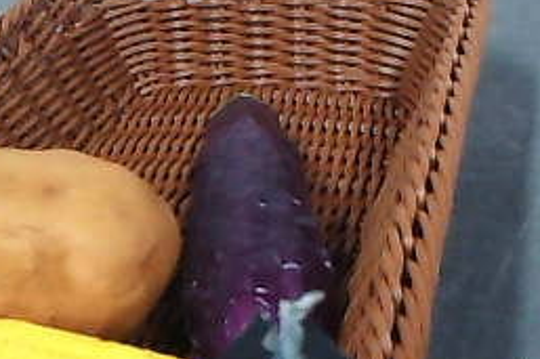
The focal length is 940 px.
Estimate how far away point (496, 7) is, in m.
0.50
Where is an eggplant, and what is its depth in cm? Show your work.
Position in the image: (257, 250)
Edges: (185, 237), (310, 210)
Size in the image = √((310 − 185)² + (237 − 210)²) = 128 px
Physical size ≈ 3.8 cm
Distance = focal length × physical size ÷ size in the image = 940 × 3.8 ÷ 128 = 27.9 cm
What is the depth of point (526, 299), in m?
0.31
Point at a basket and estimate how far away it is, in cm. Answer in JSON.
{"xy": [116, 59], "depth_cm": 42.7}
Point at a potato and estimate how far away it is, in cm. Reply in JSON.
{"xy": [55, 238], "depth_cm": 25.3}
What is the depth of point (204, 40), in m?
0.43
